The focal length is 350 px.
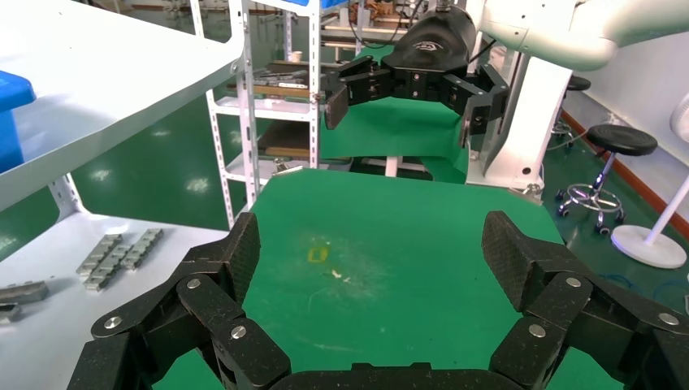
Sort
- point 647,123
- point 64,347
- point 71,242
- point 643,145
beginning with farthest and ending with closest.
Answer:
1. point 647,123
2. point 643,145
3. point 71,242
4. point 64,347

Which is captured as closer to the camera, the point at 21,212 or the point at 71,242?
the point at 71,242

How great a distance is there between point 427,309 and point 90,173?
263.1 cm

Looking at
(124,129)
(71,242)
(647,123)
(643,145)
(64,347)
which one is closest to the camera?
(124,129)

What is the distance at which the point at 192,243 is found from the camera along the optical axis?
30.97 inches

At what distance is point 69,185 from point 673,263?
2.631 m

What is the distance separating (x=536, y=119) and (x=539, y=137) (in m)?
0.104

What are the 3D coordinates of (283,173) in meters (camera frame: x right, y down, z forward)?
(-0.144, -0.060, 0.820)

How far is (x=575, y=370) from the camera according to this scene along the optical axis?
1.454 feet

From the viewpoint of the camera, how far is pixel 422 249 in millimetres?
624

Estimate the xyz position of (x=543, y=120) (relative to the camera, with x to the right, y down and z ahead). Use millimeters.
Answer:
(1058, -420, 1872)

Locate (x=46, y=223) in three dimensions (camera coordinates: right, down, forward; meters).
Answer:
(-1.638, 0.134, 1.920)

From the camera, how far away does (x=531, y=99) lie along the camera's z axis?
184.4 centimetres

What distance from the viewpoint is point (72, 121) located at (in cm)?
36.0

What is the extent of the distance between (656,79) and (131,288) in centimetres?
324.2

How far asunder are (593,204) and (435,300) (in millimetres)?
2293

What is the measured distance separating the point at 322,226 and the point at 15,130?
46.1 cm

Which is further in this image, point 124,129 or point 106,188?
point 106,188

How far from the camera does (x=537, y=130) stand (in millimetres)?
1909

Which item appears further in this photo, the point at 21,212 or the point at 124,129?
the point at 21,212

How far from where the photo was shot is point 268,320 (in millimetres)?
485

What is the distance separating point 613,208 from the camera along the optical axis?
7.419 feet

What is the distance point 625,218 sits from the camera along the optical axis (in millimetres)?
2233
